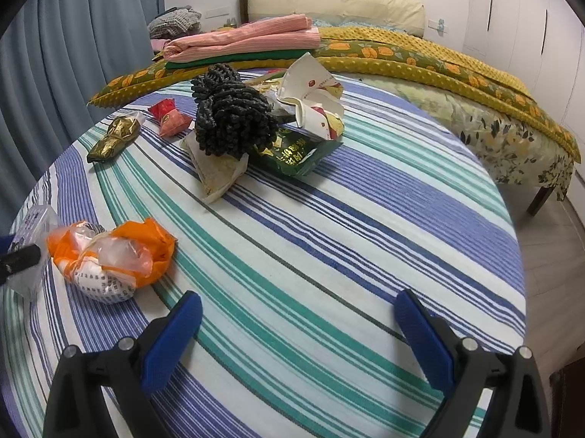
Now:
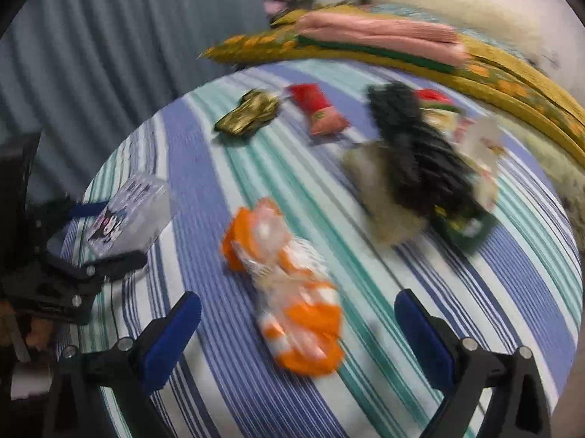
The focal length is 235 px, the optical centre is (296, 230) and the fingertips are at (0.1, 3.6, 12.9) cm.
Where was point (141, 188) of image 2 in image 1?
[33, 217]
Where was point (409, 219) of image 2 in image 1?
[224, 164]
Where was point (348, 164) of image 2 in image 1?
[186, 148]
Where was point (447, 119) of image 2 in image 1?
[277, 83]
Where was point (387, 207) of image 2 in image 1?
[205, 162]
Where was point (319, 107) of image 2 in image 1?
[165, 113]
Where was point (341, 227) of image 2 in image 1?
[178, 199]
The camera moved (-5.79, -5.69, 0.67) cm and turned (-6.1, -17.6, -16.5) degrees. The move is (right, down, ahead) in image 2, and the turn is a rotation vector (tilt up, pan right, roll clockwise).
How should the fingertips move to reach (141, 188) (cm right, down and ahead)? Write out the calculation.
In image 1: (33, 217)
Lens distortion: too large to triangulate
Depth by eye ~ 16.9 cm
Right of the camera ~ -13.5 cm
Down from the camera ~ -3.7 cm
From the fingertips = (right, down, depth) - fingertips = (-13.5, -3.7, 16.9) - (0.1, 3.6, 12.9) = (-13.6, -7.3, 4.0) cm
Between the fingers? no
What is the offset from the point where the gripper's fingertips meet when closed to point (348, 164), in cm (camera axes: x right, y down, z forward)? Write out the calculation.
In image 1: (186, 148)
Lens distortion: too large to triangulate
Depth by eye ~ 19.2 cm
Right of the camera ~ 4.5 cm
Down from the camera ~ -5.6 cm
From the fingertips = (right, down, depth) - fingertips = (4.5, -5.6, 19.2) - (0.1, 3.6, 12.9) = (4.4, -9.2, 6.3) cm
Between the fingers? no
